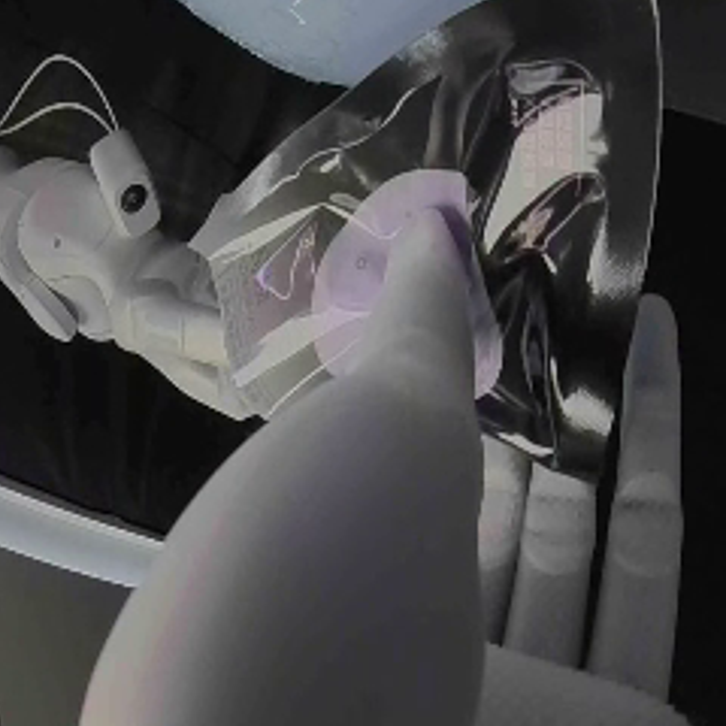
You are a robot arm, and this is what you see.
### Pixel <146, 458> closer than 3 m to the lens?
Yes.

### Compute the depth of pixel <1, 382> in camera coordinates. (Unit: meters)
Approx. 1.13 m.

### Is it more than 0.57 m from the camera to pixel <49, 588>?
Yes.

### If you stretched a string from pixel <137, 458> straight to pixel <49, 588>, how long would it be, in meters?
Approx. 0.53 m.

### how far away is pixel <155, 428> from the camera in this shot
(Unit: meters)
Approx. 1.39 m.

